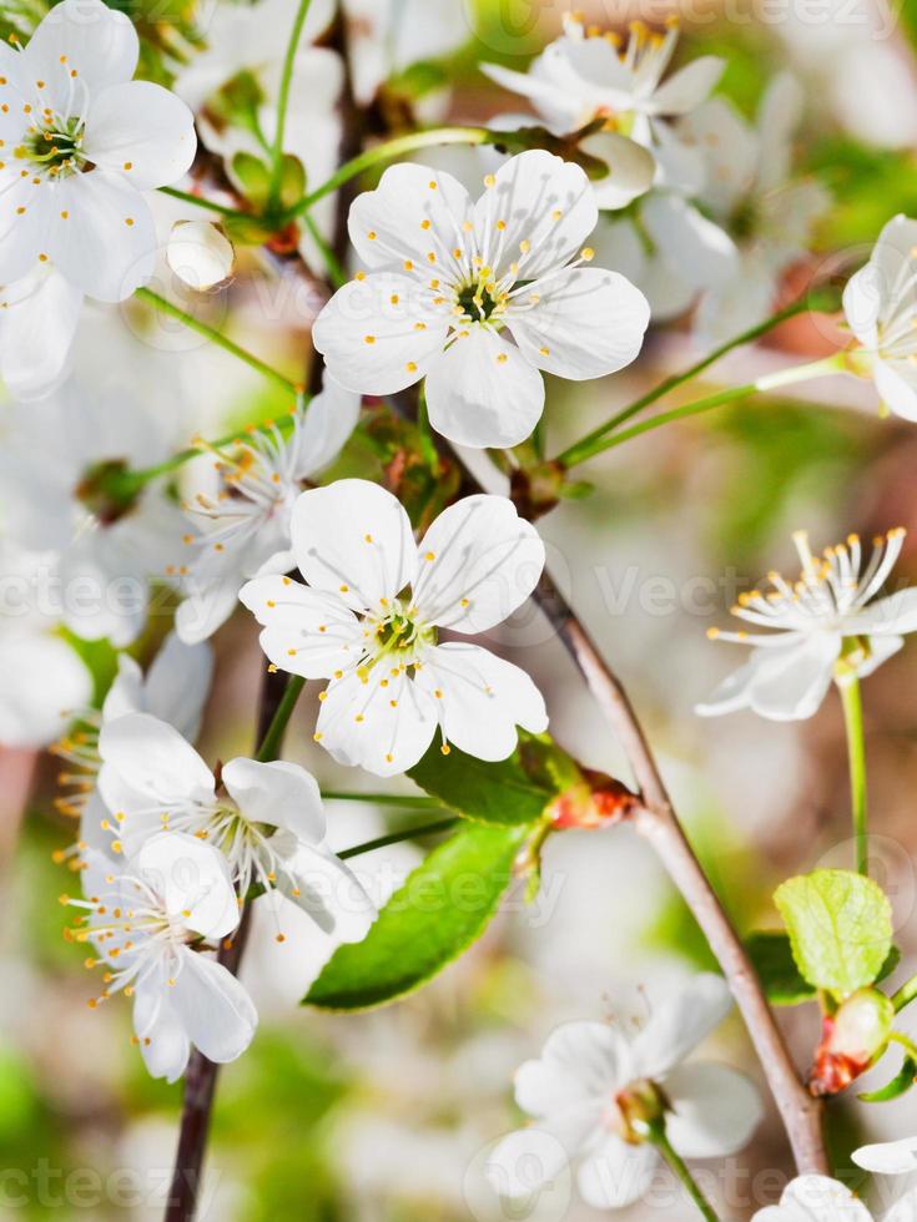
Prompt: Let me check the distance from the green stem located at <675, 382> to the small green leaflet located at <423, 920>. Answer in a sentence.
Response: Between the green stem located at <675, 382> and the small green leaflet located at <423, 920>, the distance is 5.3 cm.

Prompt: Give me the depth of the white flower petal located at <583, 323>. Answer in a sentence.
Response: The photo places the white flower petal located at <583, 323> at a depth of 15.2 cm.

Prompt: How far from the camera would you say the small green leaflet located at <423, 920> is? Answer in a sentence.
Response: The photo places the small green leaflet located at <423, 920> at a depth of 16.5 cm.

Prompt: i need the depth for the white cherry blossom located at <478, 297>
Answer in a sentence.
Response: By my estimate, the white cherry blossom located at <478, 297> is 15.3 cm from the camera.

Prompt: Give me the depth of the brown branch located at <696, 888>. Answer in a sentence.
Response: The scene depth at the brown branch located at <696, 888> is 15.8 cm.

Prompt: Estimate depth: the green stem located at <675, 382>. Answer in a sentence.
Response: From the viewpoint of this photo, the green stem located at <675, 382> is 16.6 cm away.

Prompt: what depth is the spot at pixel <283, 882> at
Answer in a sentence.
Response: The depth of the spot at pixel <283, 882> is 15.6 cm.

